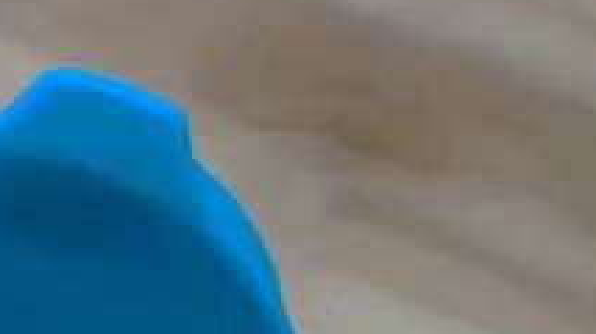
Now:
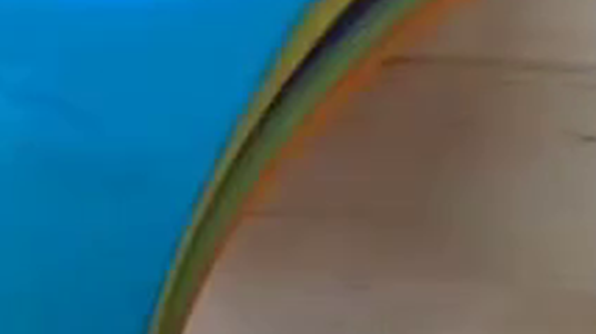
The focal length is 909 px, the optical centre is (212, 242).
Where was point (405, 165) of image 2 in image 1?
out of view
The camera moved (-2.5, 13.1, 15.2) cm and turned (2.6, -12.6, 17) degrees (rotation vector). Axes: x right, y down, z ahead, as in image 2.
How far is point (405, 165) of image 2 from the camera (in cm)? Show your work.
In image 1: out of view, so can't triangulate
Depth ≈ 13.5 cm
